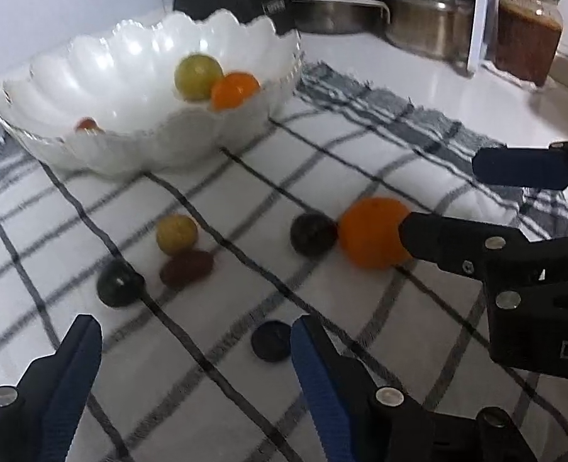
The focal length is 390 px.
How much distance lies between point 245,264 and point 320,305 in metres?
0.052

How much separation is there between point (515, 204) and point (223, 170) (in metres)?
0.239

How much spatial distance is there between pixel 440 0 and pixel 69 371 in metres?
0.542

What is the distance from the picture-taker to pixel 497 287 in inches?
3.81

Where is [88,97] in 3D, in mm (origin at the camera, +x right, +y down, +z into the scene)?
(-207, -147, 362)

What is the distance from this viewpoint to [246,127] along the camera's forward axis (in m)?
0.274

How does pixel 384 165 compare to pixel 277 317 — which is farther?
pixel 384 165

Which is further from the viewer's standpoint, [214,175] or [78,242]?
[214,175]

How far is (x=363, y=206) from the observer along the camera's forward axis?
220mm

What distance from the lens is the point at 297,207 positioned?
10.49 inches

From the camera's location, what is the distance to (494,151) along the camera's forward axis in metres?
0.170

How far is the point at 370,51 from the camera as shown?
0.492 metres

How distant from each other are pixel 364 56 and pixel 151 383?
1.528ft

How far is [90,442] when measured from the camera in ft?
0.486

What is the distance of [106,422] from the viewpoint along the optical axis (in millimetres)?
157

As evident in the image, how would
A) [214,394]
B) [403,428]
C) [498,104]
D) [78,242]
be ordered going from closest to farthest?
[403,428] < [214,394] < [78,242] < [498,104]

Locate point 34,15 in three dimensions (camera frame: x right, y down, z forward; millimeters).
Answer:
(-283, -264, 338)

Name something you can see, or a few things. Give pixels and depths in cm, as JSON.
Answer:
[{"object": "flat dark fruit", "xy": [271, 341], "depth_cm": 18.4}, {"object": "white scalloped bowl", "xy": [138, 154], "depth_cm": 23.7}]
